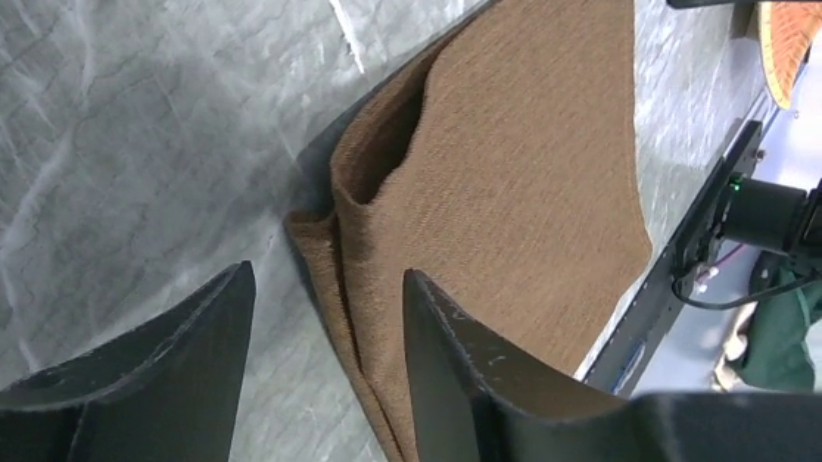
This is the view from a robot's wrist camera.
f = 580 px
The z-distance from the camera to the brown cloth at <483, 174> is 24.1 cm.
For alignment with the brown cloth at <483, 174>, the direction of travel is right.
